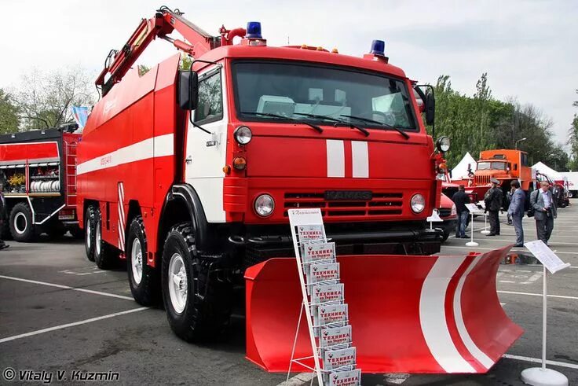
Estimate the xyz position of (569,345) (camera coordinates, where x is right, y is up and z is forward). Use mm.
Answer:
(2885, -1566, 5289)

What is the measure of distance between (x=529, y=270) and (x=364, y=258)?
7.11 metres

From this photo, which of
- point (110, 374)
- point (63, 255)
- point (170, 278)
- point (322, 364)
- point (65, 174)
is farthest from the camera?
point (65, 174)

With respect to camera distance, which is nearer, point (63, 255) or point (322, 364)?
point (322, 364)

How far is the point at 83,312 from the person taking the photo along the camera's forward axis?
6590 mm

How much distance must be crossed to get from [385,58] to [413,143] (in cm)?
109

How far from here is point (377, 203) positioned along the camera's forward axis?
520cm

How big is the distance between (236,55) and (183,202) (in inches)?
63.7

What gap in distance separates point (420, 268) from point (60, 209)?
43.0 feet

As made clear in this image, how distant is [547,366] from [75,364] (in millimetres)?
4274

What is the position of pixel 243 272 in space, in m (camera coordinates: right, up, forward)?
(-0.42, -0.73, 4.71)

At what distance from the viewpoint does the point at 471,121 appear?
48.1m

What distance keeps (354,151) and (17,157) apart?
14187 millimetres

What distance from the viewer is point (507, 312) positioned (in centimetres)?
662

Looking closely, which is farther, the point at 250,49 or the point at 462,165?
the point at 462,165

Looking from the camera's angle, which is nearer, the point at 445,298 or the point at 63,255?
the point at 445,298

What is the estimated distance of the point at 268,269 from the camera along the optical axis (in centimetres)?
394

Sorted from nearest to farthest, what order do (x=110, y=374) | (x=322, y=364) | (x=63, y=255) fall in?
(x=322, y=364) → (x=110, y=374) → (x=63, y=255)

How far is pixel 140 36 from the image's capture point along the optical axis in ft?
32.6

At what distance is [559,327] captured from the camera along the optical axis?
5.96 metres

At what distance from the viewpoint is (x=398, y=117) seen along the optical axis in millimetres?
5535

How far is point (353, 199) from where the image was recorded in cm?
499

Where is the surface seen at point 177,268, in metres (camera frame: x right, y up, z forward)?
(-1.20, -0.81, 5.50)
